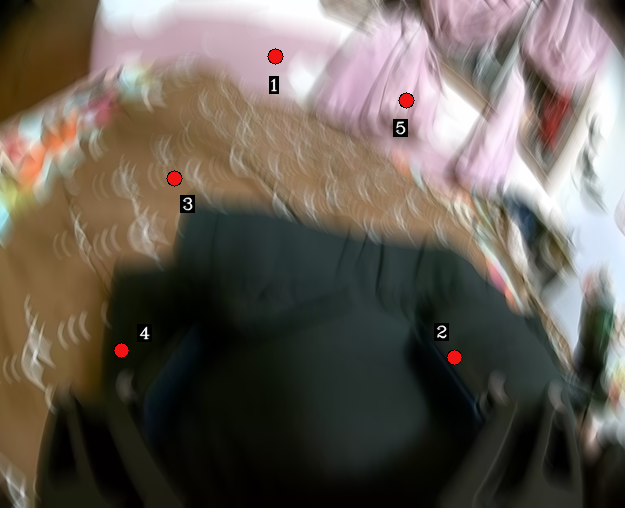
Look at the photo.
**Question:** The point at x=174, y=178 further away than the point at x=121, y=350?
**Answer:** yes

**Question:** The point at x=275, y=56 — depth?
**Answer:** 69.0 centimeters

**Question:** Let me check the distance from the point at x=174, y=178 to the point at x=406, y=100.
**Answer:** 88.9 centimeters

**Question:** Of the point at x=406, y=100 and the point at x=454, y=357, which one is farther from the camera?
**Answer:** the point at x=406, y=100

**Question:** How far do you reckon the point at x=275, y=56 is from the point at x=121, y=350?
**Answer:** 96.5 centimeters

